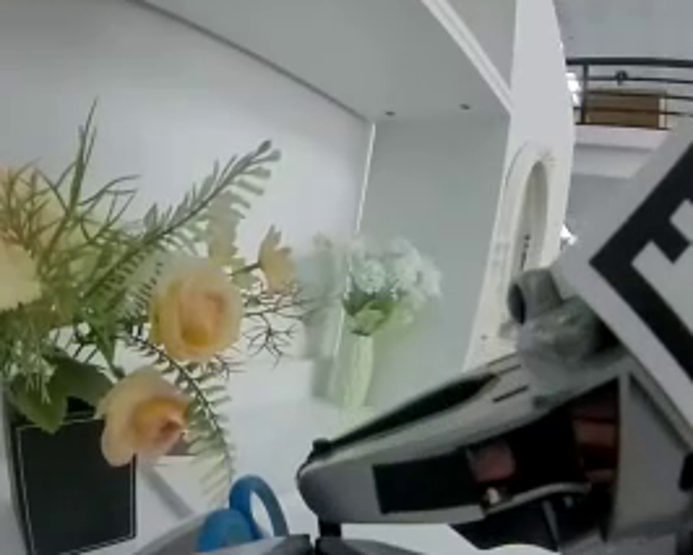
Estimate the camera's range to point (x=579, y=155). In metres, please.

3.760 m.

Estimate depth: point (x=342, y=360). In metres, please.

0.628 m.

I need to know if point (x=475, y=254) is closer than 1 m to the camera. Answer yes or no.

Yes.

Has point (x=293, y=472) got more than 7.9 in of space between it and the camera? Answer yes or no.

Yes.

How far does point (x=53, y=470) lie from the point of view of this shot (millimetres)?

198 mm.

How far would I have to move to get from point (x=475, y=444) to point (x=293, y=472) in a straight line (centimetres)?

32.9 cm.

